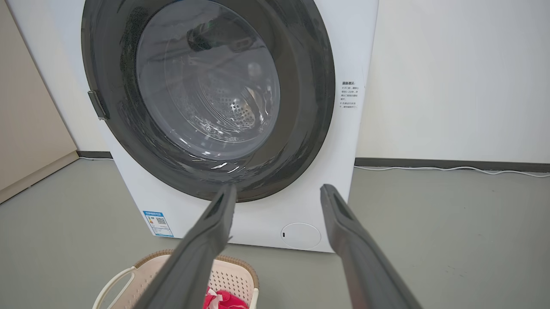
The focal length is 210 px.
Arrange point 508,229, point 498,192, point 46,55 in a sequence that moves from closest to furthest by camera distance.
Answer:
point 508,229
point 498,192
point 46,55

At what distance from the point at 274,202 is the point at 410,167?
2.818 feet

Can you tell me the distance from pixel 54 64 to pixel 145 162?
3.612ft

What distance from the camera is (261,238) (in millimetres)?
637

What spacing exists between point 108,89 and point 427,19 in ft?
3.424

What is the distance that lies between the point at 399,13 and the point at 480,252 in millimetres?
849

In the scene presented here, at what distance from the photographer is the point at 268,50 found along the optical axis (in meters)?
0.355

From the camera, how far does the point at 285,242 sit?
630mm

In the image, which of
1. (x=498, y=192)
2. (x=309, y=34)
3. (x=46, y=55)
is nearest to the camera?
(x=309, y=34)

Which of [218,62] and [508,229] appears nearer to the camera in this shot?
[218,62]

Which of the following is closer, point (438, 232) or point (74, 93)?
point (438, 232)

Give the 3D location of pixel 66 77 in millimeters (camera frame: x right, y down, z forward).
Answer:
(-1096, -497, 1053)

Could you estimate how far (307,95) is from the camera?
369 mm

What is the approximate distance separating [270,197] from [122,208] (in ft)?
2.442

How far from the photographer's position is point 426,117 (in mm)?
938

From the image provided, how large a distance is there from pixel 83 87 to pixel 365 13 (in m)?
0.596

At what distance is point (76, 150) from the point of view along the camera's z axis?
4.223 ft

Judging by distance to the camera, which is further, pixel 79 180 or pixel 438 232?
pixel 79 180

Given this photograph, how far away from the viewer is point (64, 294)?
0.581 metres

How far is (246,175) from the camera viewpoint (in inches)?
19.05

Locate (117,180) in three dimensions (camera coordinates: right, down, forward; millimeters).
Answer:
(-837, 45, 1099)

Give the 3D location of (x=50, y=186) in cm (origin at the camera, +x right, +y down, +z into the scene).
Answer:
(-123.9, 7.7, 111.0)

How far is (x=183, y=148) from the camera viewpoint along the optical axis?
506 millimetres
